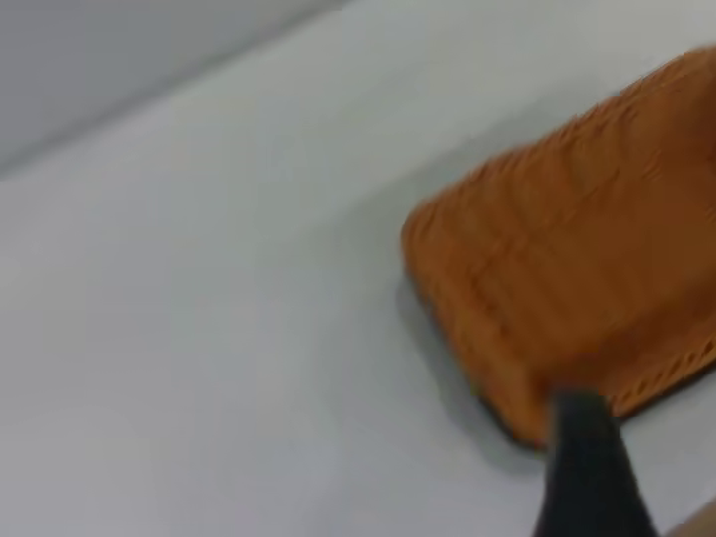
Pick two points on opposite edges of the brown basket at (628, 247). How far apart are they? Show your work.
Physical size ≈ 22.0 cm
Opposite edges: (575, 118), (714, 360)
Size in the image = √((714 − 575)² + (360 − 118)²) = 279 px
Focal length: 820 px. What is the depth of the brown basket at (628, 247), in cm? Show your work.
Depth = focal length × physical size / size in the image = 820 × 22.0 / 279 = 64.7 cm
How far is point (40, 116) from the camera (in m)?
0.73
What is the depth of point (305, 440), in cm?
65.5
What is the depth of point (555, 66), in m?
0.81
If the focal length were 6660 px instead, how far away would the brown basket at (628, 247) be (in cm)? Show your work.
Depth = focal length × physical size / size in the image = 6660 × 22.0 / 279 = 525.2 cm
